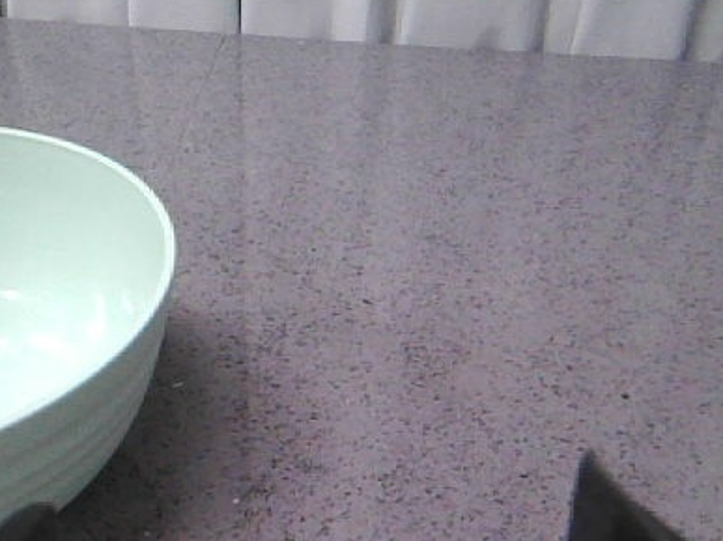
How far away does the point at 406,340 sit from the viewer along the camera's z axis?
17.28 inches

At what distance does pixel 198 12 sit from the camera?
0.753 meters

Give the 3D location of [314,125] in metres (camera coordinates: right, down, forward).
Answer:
(-0.032, -0.098, 0.627)

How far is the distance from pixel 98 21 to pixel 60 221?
0.442 meters

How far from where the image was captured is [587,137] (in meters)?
0.640

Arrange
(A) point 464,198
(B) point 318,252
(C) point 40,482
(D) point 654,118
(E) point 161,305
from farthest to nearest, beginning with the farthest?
(D) point 654,118, (A) point 464,198, (B) point 318,252, (E) point 161,305, (C) point 40,482

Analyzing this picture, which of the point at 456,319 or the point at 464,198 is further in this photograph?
the point at 464,198

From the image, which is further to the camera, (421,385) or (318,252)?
(318,252)

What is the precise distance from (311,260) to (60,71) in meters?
0.299

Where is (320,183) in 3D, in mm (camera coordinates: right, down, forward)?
(-25, -53, 561)

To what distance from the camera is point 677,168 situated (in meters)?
0.608

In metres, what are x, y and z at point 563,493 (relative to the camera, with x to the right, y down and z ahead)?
(0.079, 0.088, 0.365)

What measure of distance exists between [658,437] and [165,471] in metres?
0.206

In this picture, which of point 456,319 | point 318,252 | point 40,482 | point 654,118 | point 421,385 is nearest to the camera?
point 40,482

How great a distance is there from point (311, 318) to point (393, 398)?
0.067 metres

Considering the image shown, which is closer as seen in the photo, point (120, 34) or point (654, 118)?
point (654, 118)

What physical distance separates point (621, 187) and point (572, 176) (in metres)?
0.030

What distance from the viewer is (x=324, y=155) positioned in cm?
59.1

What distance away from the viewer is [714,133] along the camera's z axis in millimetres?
655

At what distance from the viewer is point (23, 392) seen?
1.197 feet

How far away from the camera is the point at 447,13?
75.0 cm

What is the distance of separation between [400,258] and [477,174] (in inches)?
4.45

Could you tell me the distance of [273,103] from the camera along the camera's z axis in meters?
0.653
